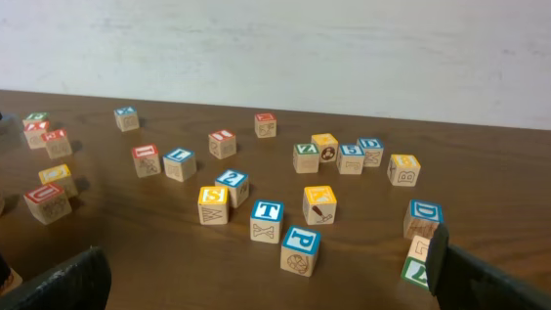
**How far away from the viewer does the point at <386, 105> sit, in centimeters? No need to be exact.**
It's 60 centimeters away.

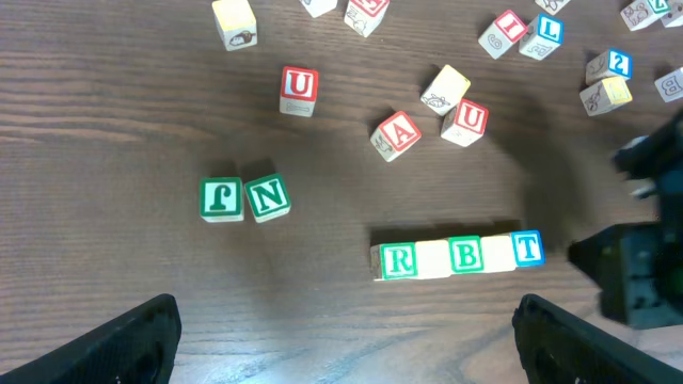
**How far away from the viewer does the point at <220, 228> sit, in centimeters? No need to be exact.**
It's 29 centimeters away.

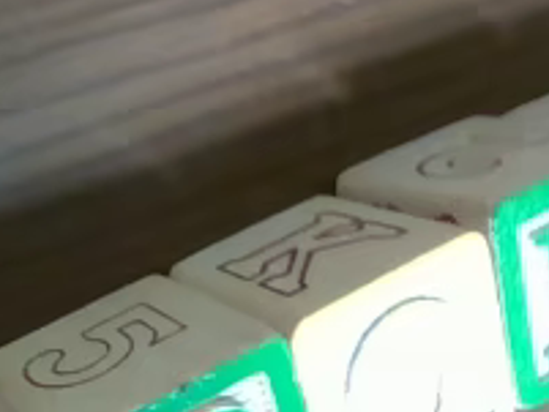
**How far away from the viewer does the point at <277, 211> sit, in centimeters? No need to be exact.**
It's 13 centimeters away.

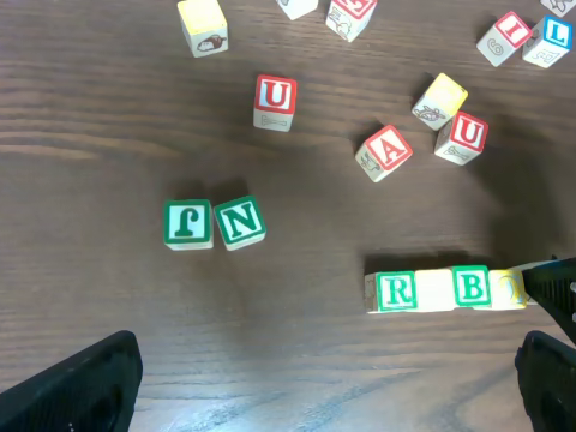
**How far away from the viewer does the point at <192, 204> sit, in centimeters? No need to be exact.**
It's 27 centimeters away.

